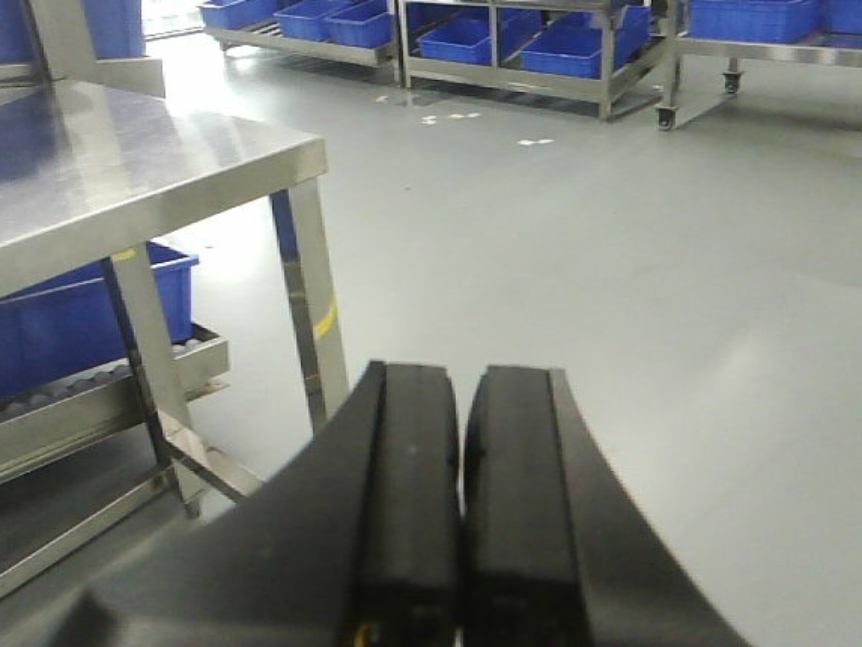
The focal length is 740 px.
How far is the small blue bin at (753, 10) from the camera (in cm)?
287.0
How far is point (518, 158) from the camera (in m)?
2.916
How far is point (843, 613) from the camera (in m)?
1.069
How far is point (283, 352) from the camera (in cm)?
178.3
